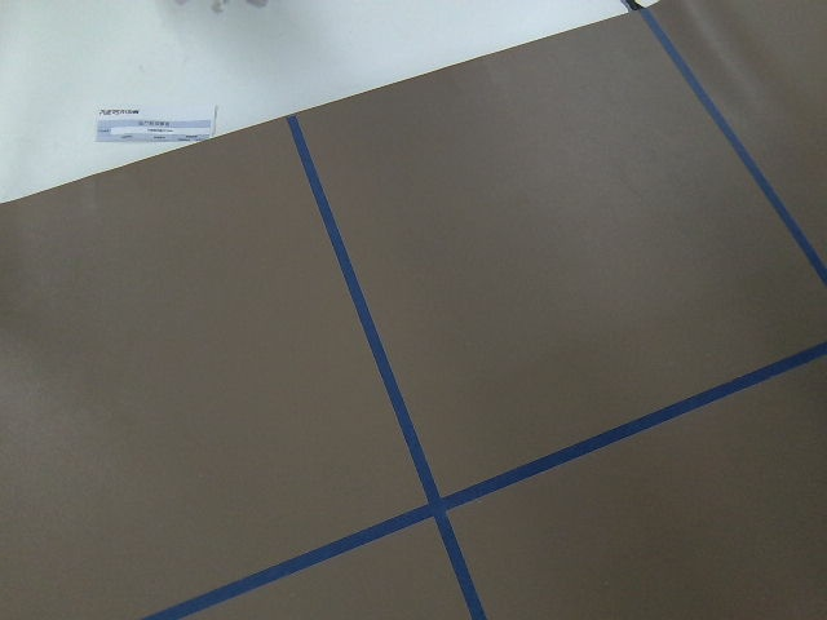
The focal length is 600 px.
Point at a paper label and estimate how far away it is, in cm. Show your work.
Position in the image: (138, 123)
Edges: (97, 124), (213, 124)
Size in the image = 213 - 97 = 116 px
Actual size ~ 13.9 cm
Depth = focal length * actual size / size in the image = 600 * 13.9 / 116 = 71.9 cm
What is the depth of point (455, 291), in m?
0.538
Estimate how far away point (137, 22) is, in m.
0.773
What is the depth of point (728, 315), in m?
0.529
